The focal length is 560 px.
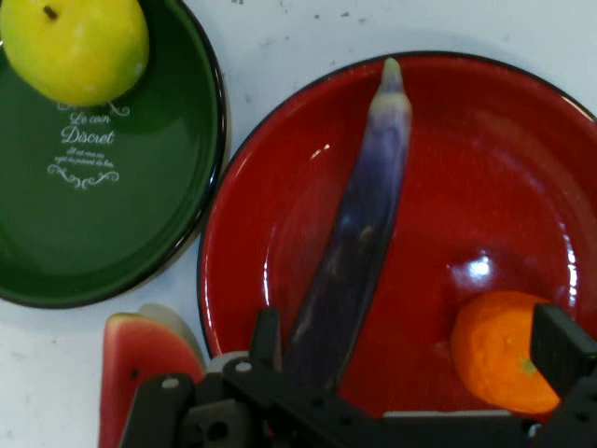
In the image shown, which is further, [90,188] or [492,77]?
[90,188]

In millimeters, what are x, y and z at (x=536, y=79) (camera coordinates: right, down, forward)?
(123, -75, 295)

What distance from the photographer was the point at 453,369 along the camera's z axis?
0.323 m

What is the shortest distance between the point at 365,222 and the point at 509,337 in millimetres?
90

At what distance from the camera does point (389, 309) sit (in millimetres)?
333

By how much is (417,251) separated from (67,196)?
0.233 m

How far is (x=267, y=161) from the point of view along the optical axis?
33.5cm

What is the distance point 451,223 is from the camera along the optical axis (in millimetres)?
329

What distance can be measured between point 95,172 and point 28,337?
0.394ft

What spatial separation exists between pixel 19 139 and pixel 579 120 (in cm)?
35.3

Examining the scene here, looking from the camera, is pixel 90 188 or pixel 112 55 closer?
pixel 112 55

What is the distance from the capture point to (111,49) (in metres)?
0.324

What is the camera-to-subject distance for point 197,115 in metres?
0.359

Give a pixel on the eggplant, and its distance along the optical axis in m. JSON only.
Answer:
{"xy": [359, 224], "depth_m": 0.302}

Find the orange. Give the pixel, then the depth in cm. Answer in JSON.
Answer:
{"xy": [494, 351], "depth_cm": 27.0}

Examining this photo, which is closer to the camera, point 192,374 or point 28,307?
point 192,374

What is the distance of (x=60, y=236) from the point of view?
0.380m

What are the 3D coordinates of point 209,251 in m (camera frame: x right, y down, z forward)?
(-0.052, 0.016, 0.326)

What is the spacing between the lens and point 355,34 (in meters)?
0.352
